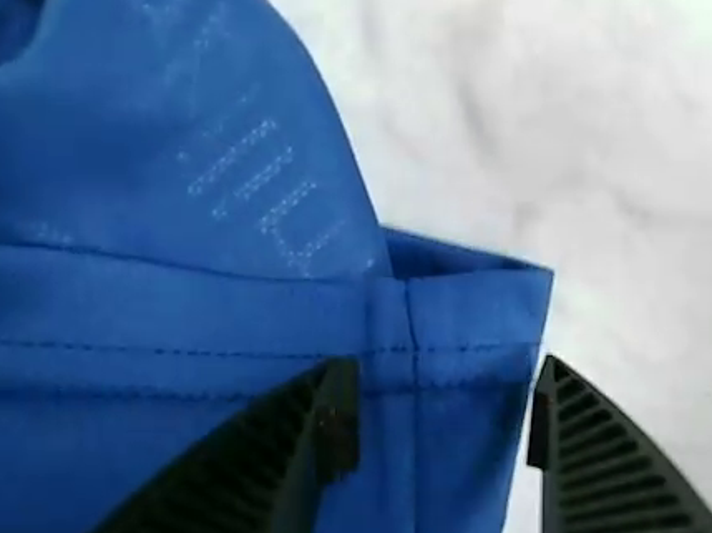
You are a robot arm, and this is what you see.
How far away does the blue shirt at (113, 309) sit from the point where this was shot? A rough figure will do.
=> ~0.13 m
How far off is the spot at (150, 261) from whoever took this picture? A rough figure will do.
=> ~0.14 m
How far back from the lens is the spot at (633, 299)? A rough figure will do.
=> ~0.15 m
